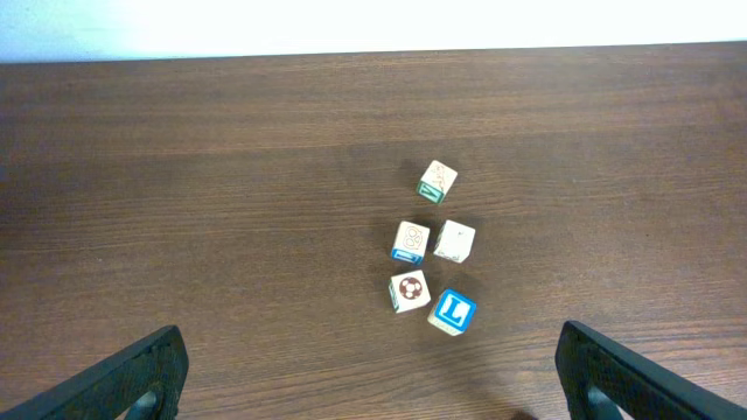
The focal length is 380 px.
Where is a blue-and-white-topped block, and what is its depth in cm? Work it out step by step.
Position in the image: (452, 313)
Edge pixels: (443, 330), (462, 296)
Apparent size = √((462 − 443)² + (330 − 296)²) = 39 px
Physical size ≈ 3.7 cm
Depth = focal length × physical size ÷ apparent size = 380 × 3.7 ÷ 39 = 36.1 cm
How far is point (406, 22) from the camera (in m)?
0.481
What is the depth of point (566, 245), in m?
0.415
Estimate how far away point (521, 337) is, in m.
0.369
